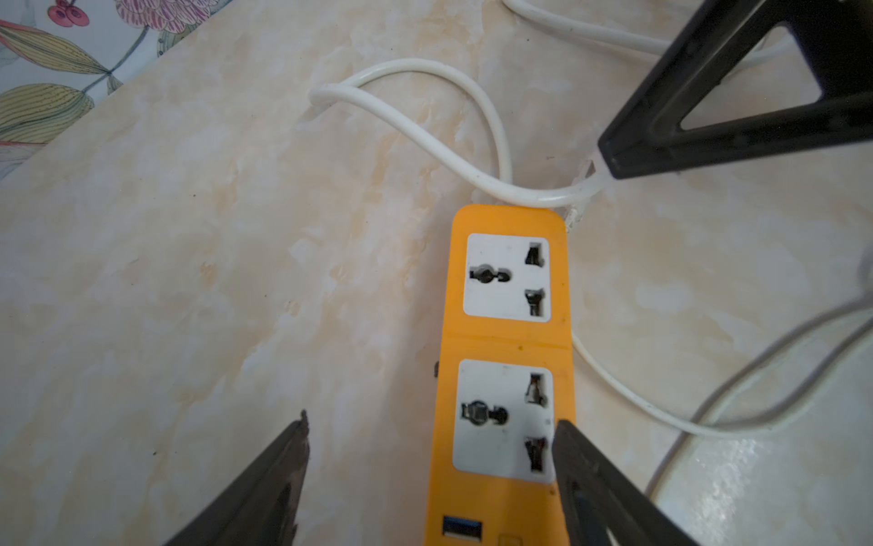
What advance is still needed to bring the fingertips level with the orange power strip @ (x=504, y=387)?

1.6 cm

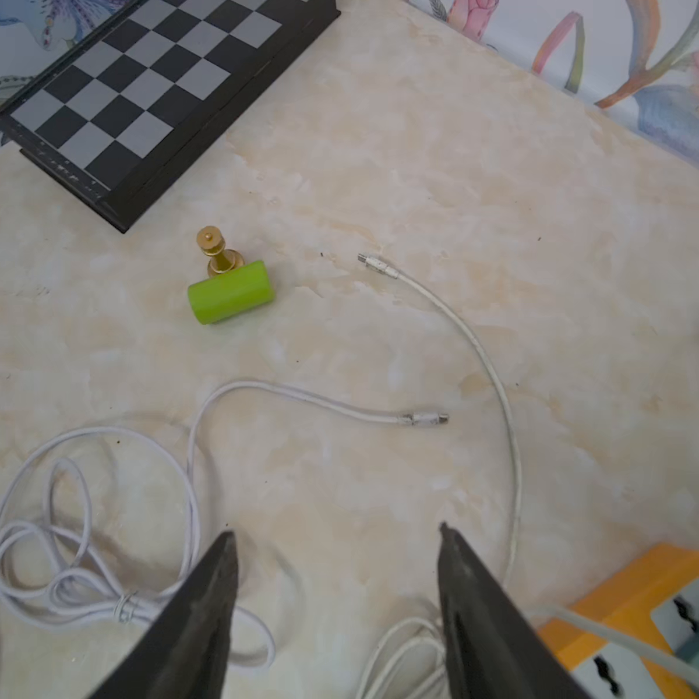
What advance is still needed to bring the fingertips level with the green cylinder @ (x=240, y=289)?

19.9 cm

